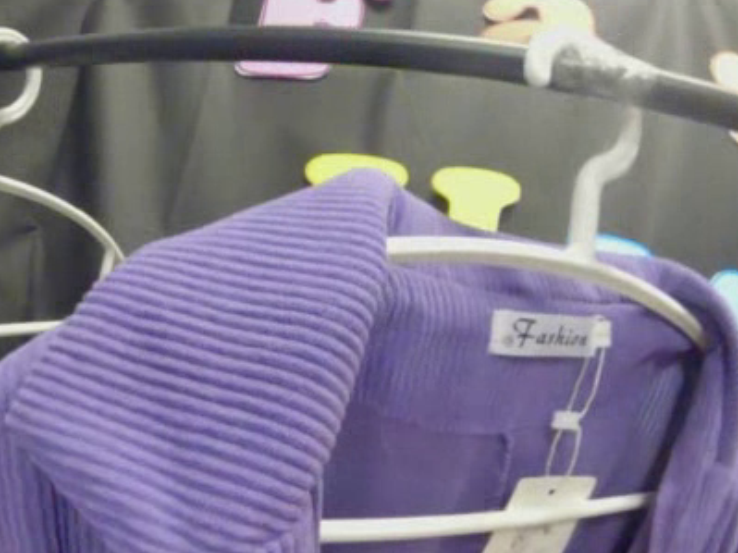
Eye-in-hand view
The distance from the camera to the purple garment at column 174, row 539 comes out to 9.0 centimetres.
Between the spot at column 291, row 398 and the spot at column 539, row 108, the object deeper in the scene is the spot at column 539, row 108.
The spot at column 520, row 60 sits 21.1 centimetres from the camera.
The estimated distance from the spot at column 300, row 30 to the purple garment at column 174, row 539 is 21.9 centimetres.
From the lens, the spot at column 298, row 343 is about 10.8 centimetres away.
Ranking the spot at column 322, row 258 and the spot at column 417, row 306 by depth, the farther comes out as the spot at column 417, row 306.
